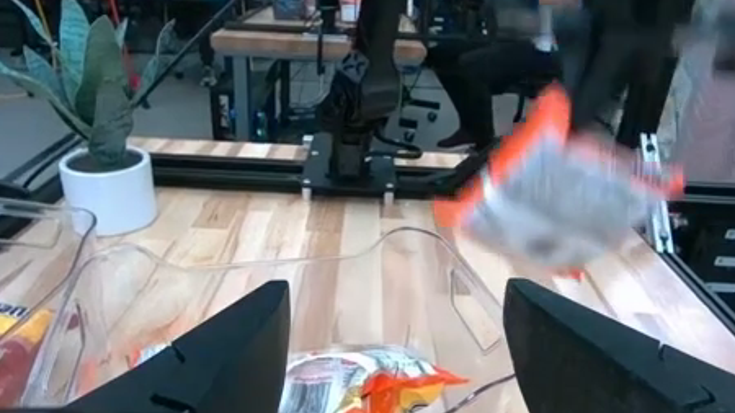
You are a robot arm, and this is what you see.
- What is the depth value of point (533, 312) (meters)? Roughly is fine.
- Its depth is about 0.09 m.
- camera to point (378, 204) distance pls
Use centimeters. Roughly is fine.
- 70 cm.
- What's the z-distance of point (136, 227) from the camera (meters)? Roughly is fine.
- 0.60 m, roughly.
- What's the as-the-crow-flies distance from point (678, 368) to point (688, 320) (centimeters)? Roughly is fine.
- Approximately 53 cm.
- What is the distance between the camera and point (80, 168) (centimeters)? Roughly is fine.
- Estimated at 57 cm.
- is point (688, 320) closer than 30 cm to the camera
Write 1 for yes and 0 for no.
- 0
